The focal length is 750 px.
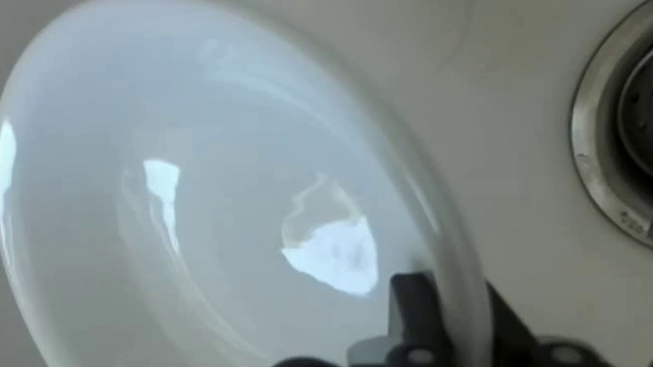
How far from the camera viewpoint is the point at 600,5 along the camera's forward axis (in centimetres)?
28.1

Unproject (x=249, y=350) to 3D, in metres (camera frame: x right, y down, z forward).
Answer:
(-0.022, 0.048, 0.213)

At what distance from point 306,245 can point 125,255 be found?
5.5 cm

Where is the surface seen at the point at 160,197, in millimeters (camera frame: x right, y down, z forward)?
(-46, 4, 205)

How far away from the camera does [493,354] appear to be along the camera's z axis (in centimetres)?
13.9

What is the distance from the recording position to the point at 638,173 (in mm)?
303

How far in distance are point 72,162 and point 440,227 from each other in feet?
0.341

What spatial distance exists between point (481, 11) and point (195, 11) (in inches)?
6.54

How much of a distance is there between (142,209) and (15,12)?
15.5cm

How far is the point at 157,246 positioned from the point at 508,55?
0.526 feet

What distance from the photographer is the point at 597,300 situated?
0.318 m

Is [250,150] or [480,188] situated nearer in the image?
[250,150]

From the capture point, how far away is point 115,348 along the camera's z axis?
21.2cm

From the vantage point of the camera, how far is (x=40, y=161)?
0.195m

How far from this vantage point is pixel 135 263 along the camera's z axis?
213 mm

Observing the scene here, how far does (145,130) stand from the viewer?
192 millimetres

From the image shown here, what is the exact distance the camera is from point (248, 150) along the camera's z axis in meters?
0.189

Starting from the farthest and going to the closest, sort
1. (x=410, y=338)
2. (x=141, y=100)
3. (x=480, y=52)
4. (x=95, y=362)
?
1. (x=480, y=52)
2. (x=95, y=362)
3. (x=141, y=100)
4. (x=410, y=338)

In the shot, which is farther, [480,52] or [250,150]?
[480,52]

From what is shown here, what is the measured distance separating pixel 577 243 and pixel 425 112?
3.31 inches

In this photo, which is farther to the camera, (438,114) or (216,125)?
(438,114)

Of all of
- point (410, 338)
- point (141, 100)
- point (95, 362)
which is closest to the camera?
point (410, 338)

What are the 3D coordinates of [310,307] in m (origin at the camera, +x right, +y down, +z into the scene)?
(-0.004, 0.034, 0.203)
